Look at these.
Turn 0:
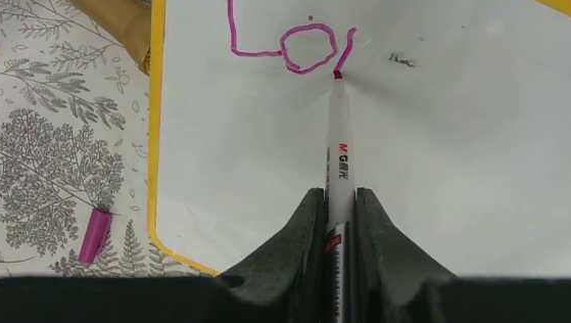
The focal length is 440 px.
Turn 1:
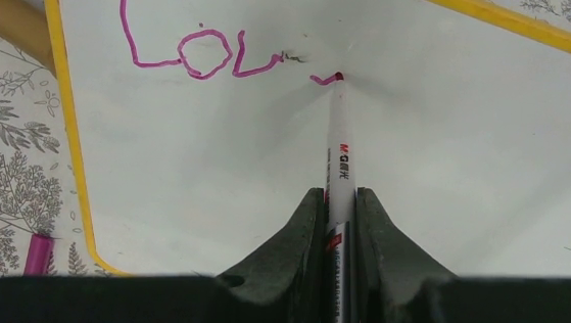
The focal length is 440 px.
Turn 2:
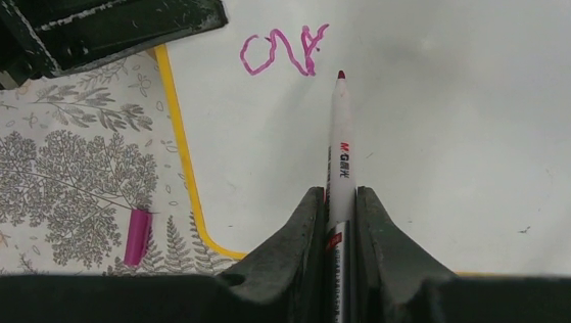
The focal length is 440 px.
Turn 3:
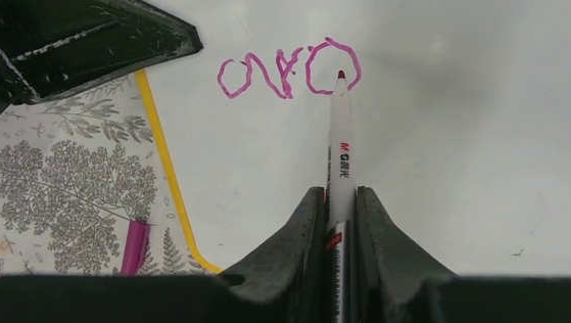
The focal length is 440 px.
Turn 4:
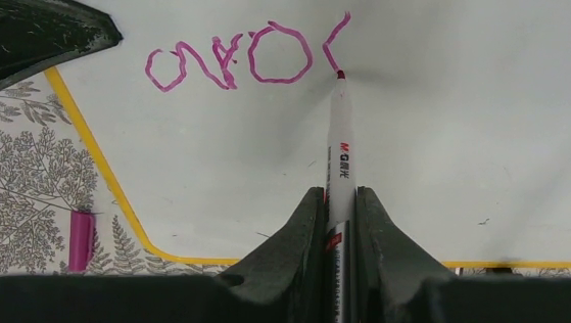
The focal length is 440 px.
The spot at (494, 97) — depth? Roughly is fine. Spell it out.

Eighteen centimetres

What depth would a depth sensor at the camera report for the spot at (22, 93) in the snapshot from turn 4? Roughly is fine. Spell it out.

Thirty-five centimetres

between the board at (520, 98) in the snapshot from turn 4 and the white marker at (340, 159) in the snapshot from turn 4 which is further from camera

The board

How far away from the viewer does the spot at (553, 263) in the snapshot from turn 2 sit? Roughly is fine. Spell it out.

Twenty-six centimetres

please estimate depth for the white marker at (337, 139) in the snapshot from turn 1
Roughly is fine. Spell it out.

Fifteen centimetres

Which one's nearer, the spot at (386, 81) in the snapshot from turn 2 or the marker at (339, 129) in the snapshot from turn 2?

The marker at (339, 129) in the snapshot from turn 2

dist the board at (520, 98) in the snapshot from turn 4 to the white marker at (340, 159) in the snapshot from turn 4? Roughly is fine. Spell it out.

Nine centimetres

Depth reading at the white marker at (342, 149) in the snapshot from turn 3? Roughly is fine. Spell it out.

Fifteen centimetres

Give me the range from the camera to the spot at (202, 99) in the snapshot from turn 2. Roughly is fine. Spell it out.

Twenty-five centimetres

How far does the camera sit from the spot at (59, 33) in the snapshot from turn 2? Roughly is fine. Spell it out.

Twenty-one centimetres

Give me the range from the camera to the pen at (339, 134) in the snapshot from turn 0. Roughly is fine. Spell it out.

Sixteen centimetres

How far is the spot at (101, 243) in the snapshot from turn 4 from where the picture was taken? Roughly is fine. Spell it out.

Thirty-four centimetres

